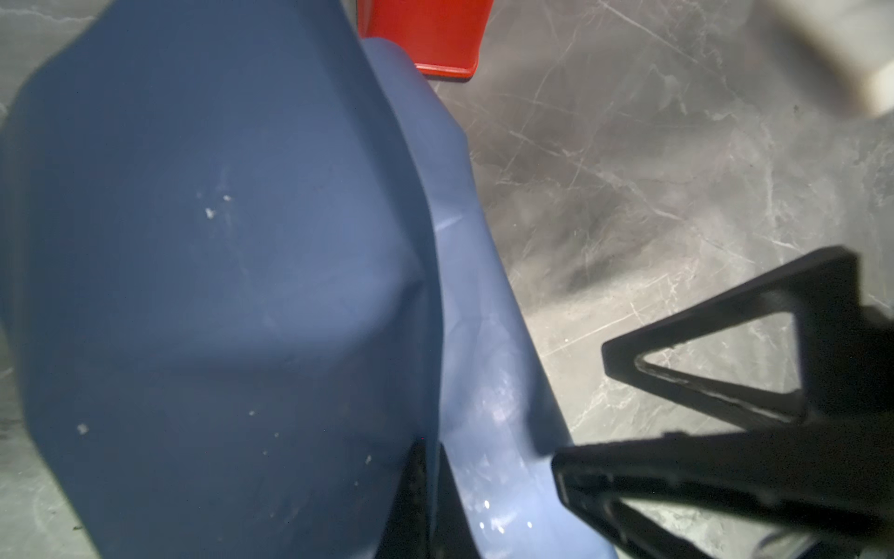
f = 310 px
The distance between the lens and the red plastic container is 13.9 centimetres.
